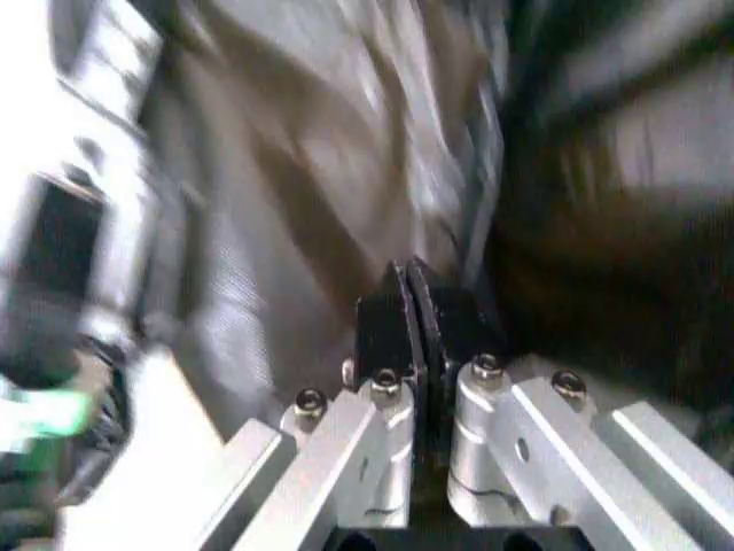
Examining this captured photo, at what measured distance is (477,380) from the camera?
87 mm

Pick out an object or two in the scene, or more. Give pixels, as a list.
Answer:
- garbage bag (321,172)

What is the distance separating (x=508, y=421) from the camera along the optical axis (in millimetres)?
80

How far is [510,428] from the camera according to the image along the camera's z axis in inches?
3.13
